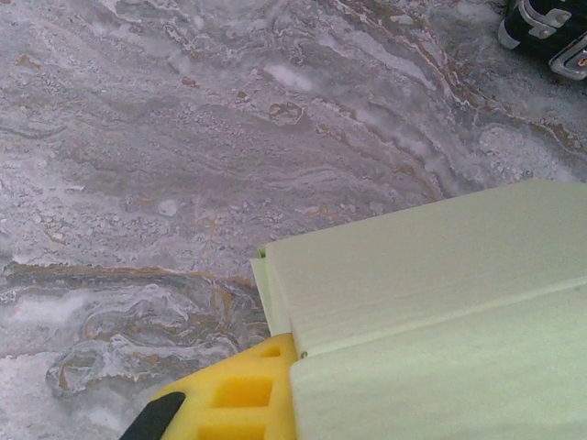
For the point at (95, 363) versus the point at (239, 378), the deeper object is the point at (95, 363).
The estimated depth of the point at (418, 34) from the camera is 10.1 inches.
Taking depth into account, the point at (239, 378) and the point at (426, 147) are 8.2 inches apart.
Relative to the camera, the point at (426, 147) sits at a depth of 9.4 inches.
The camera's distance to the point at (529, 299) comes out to 2.9 inches.
